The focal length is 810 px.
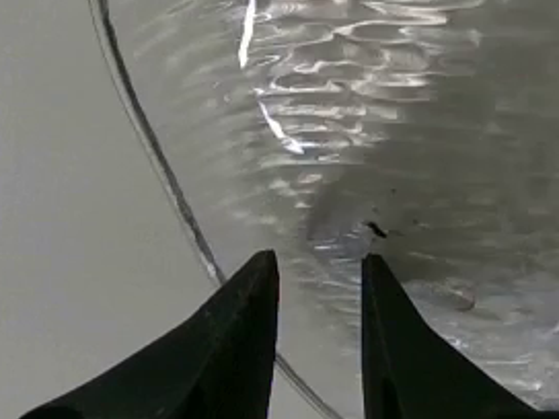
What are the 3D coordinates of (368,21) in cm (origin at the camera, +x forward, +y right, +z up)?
(12.2, 1.4, 2.9)

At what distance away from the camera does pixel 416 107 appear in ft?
0.413

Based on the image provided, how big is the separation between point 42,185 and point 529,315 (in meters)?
0.108

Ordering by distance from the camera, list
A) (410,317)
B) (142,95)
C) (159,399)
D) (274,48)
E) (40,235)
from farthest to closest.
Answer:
(40,235)
(142,95)
(274,48)
(410,317)
(159,399)

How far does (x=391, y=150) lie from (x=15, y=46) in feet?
0.267

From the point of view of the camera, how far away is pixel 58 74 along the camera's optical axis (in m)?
0.163

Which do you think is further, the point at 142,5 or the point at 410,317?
the point at 142,5

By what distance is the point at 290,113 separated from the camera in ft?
0.451

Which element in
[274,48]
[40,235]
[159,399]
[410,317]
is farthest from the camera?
[40,235]

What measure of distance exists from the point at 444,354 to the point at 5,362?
0.163 m

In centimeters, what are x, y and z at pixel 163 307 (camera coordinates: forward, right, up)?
(18.5, -2.6, -2.2)

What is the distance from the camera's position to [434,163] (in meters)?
0.130

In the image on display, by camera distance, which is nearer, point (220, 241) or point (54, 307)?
point (220, 241)

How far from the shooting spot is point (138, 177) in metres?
0.167

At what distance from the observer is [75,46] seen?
157 mm

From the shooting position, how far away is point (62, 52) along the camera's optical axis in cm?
15.9

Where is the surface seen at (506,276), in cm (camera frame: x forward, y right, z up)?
(13.6, 3.9, -1.1)

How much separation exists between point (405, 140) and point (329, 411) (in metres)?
0.073

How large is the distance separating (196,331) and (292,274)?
54 millimetres

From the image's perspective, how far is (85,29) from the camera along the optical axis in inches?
6.04

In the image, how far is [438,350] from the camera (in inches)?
3.80

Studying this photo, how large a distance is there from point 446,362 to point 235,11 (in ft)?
0.227

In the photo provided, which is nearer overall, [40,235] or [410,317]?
[410,317]
